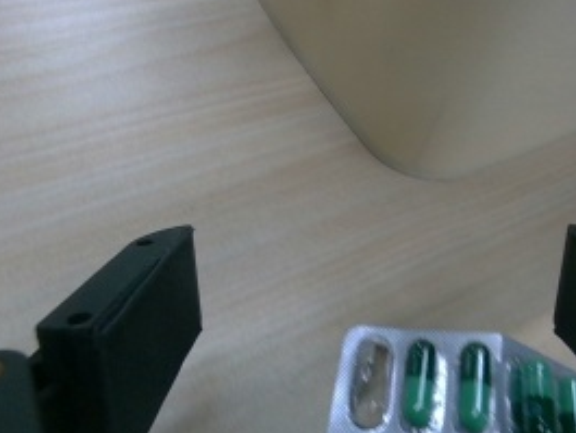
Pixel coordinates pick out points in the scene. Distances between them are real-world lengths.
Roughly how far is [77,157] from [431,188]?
118 millimetres

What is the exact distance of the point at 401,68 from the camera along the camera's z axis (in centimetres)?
13.7

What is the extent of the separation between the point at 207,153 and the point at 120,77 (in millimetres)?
48

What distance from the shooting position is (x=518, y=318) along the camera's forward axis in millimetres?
137

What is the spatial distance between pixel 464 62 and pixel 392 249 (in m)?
0.060

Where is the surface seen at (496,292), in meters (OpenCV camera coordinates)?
(0.066, 0.024, 0.142)

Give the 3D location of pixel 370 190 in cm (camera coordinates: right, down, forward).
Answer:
(2.9, -0.9, 16.0)

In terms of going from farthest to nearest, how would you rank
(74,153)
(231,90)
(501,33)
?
1. (231,90)
2. (74,153)
3. (501,33)

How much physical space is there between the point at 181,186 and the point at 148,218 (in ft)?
0.050

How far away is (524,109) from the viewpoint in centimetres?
14.7

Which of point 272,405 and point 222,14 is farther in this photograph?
point 222,14

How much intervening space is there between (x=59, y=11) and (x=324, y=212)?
13.6 cm

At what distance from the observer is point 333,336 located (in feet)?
0.431

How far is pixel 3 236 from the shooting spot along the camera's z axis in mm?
142

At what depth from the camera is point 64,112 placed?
16.9cm

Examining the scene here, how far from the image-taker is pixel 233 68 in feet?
0.616

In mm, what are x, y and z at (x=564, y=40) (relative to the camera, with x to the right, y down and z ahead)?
(77, -49, 124)

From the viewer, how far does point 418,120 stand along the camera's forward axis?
0.142 meters

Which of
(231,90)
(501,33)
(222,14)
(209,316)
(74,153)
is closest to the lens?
(501,33)

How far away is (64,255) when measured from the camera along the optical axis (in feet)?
0.459

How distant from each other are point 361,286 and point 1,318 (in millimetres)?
96

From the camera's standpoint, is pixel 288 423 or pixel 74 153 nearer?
pixel 288 423

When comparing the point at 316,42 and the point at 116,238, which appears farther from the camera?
the point at 316,42
